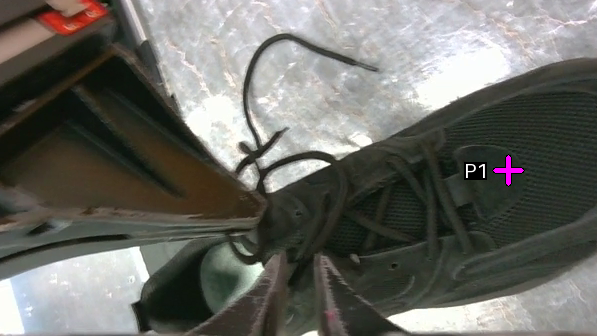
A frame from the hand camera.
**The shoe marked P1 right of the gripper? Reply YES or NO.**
YES

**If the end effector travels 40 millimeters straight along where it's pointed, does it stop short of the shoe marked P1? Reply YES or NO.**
NO

